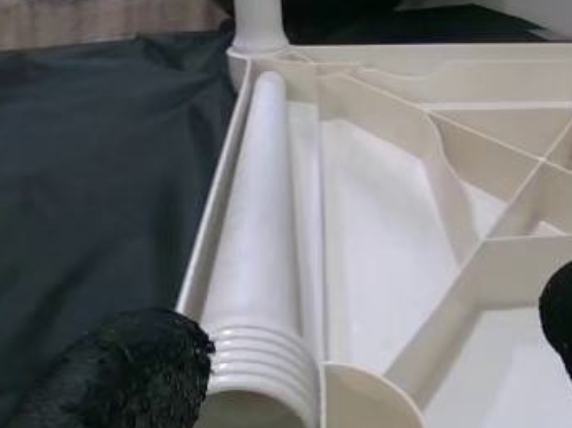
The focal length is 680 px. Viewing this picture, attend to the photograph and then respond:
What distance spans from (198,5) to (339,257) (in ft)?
2.640

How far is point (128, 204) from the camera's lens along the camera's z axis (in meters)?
0.403

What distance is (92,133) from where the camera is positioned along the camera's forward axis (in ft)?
1.662

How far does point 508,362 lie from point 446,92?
324 mm

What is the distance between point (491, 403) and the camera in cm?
22.7

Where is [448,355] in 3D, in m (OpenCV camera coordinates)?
(0.062, 0.054, 0.250)

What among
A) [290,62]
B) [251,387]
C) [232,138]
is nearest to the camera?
[251,387]

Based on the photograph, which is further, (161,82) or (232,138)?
(161,82)

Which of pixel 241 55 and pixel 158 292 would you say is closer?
pixel 158 292

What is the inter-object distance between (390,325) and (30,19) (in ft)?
2.868

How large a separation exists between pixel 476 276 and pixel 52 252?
216mm

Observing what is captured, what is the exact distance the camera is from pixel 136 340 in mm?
86

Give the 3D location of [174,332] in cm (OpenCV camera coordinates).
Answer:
(-1.5, 1.6, 9.4)

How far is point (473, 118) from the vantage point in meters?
0.426

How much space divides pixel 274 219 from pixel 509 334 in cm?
10.7

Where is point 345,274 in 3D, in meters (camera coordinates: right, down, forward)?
(0.028, 0.028, 0.305)

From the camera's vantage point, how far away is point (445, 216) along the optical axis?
0.343m

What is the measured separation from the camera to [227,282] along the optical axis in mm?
237

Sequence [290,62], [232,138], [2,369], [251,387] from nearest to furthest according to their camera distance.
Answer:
[251,387], [2,369], [232,138], [290,62]

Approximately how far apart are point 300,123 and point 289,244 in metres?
0.217

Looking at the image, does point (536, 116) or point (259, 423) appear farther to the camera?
point (536, 116)

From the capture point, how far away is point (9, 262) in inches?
13.97

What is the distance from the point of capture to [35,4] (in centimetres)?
98.2
